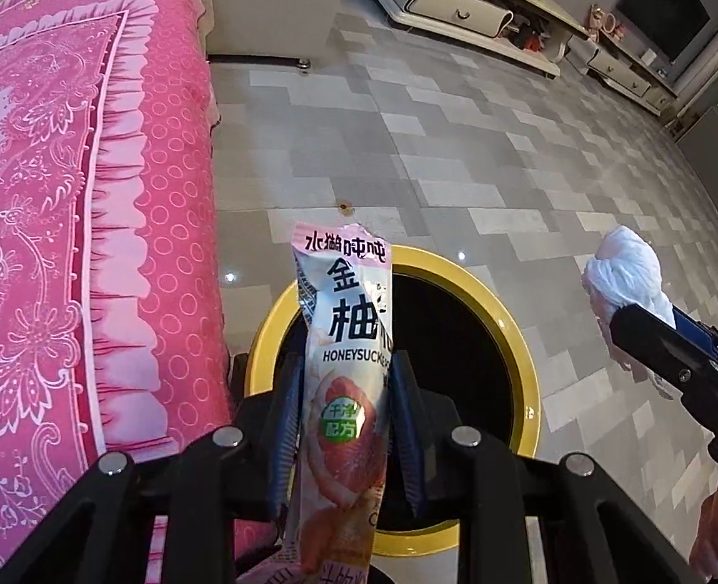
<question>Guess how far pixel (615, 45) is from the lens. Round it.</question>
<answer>about 7 ft</answer>
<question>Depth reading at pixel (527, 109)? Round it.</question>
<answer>about 5 ft</answer>
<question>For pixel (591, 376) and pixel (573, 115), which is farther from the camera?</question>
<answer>pixel (573, 115)</answer>
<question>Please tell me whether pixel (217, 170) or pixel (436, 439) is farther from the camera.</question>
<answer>pixel (217, 170)</answer>
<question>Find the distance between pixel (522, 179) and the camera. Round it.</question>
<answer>about 4 ft</answer>
